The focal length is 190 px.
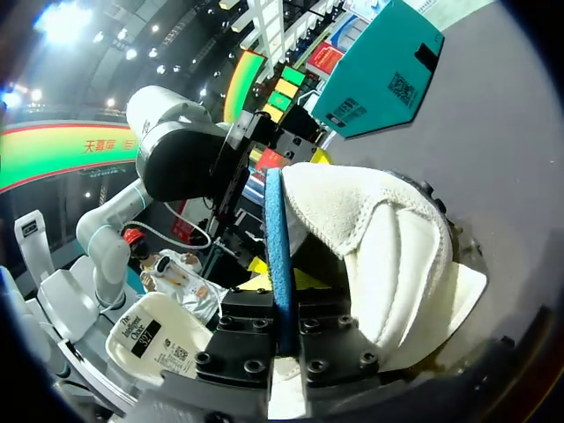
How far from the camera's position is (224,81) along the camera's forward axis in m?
5.47

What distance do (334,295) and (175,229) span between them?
6744mm

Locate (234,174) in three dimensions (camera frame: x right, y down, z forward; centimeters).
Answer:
(-4.8, -2.6, 17.0)

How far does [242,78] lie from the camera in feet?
17.84

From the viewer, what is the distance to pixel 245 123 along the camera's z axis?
14.3cm

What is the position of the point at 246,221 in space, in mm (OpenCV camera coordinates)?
(-579, 274, 2683)

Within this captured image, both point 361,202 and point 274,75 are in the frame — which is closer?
point 361,202

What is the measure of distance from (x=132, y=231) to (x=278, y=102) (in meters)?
6.37

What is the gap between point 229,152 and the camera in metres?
0.16

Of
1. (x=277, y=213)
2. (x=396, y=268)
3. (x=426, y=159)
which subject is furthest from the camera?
(x=426, y=159)

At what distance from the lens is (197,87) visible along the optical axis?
16.938 feet

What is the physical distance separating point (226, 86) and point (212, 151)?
7.19m

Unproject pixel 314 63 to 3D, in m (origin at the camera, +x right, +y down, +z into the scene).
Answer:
(1.018, -5.043, 5.310)

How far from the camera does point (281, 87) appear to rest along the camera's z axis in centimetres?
567.0

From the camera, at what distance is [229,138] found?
5.98 inches

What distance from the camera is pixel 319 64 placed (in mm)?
5327

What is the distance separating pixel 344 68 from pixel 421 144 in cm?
15.0

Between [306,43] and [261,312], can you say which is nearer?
[261,312]

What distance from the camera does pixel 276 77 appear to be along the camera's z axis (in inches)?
231.39

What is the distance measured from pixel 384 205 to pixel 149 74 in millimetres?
6997

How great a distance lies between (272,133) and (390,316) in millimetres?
149

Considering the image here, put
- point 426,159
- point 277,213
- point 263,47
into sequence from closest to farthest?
point 277,213
point 426,159
point 263,47

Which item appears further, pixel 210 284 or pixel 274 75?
pixel 274 75
